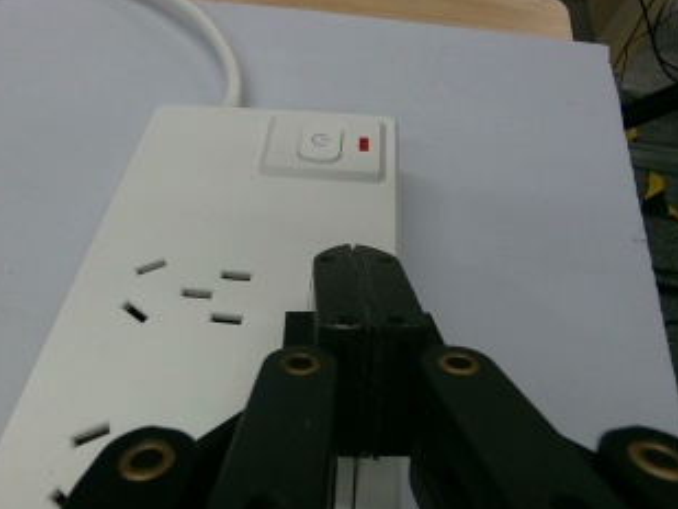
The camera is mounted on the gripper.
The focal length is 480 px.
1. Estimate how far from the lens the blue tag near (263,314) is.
Not in view.
